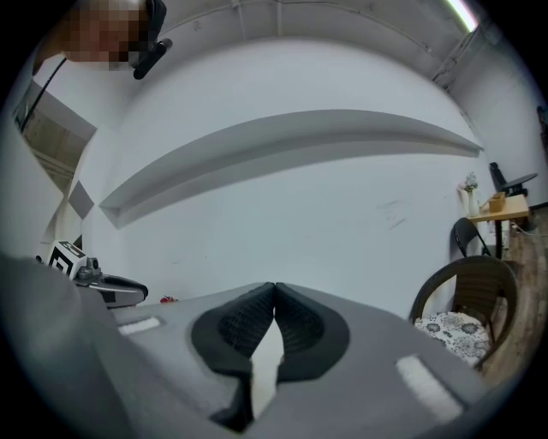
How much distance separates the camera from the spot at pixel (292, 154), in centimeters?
56.7

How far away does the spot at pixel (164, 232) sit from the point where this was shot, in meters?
0.541

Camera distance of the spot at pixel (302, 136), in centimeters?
56.5

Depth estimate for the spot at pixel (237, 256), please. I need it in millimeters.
512

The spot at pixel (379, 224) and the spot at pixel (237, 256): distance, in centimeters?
65.5

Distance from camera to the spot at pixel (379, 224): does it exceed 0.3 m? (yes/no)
Yes.

